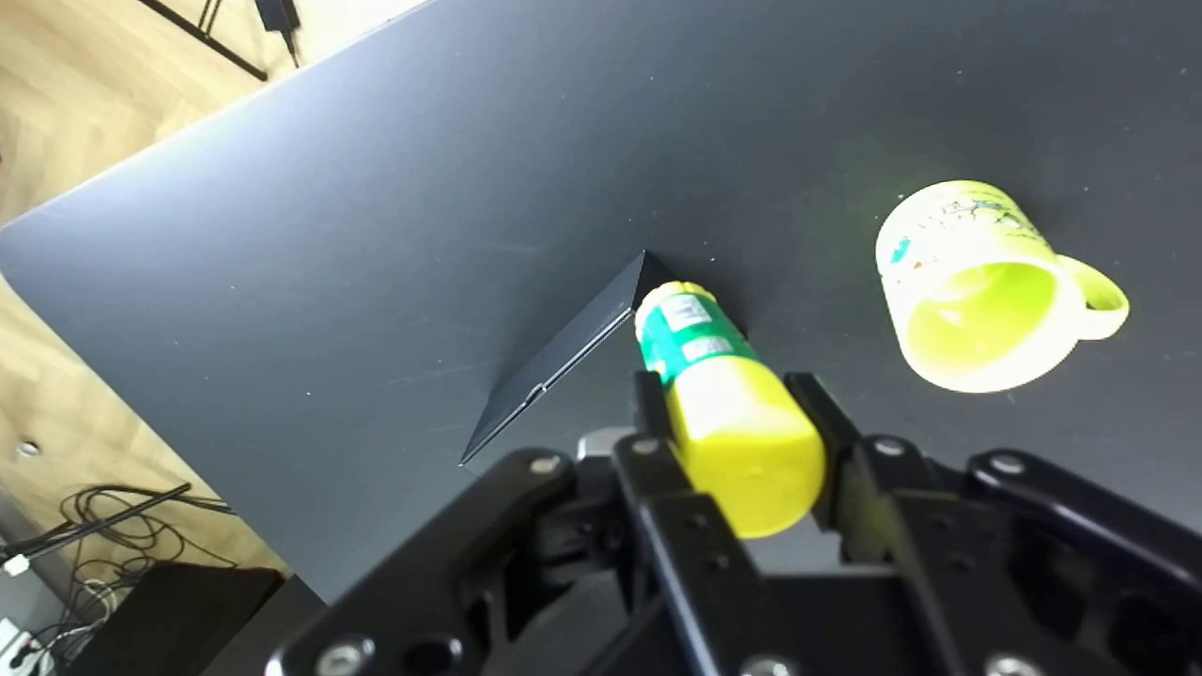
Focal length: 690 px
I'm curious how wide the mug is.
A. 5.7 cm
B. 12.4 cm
B. 12.4 cm
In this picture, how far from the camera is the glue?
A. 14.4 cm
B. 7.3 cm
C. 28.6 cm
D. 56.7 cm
A. 14.4 cm
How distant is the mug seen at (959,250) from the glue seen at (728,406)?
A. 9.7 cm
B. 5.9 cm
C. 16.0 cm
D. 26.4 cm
D. 26.4 cm
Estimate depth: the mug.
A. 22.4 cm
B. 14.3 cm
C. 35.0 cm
C. 35.0 cm
